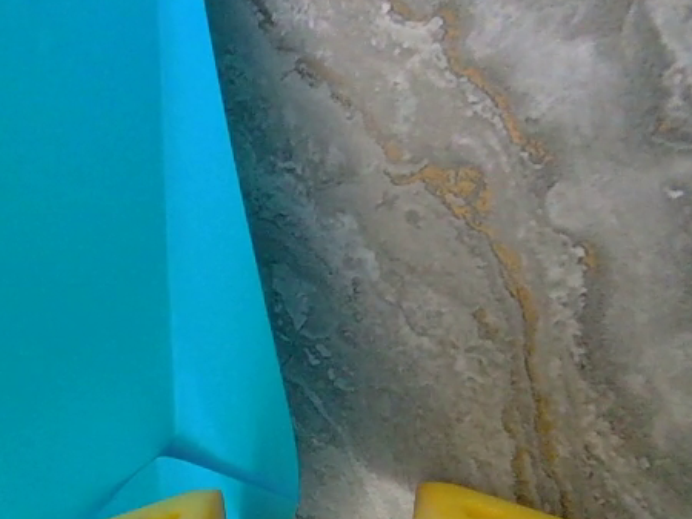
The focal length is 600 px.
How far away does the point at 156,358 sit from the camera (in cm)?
11.4

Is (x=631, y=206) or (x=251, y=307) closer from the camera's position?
(x=631, y=206)

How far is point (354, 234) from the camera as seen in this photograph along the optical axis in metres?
0.093

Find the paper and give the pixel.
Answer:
(8,226)

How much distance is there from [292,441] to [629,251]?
0.200 ft

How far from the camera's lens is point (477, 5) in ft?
0.254

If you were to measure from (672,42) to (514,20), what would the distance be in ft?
0.058

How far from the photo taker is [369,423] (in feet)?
0.317

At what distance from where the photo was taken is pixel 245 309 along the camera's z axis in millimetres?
103

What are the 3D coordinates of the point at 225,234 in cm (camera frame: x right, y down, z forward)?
(-2.1, -0.4, 10.3)

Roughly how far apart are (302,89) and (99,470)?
0.082 metres

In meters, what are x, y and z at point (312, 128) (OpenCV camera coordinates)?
(-0.005, -0.020, 0.094)

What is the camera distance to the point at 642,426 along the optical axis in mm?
75

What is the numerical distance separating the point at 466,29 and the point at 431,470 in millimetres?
63

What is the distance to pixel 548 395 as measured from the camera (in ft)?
0.264

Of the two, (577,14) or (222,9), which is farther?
(222,9)

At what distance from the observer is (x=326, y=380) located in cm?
10.0
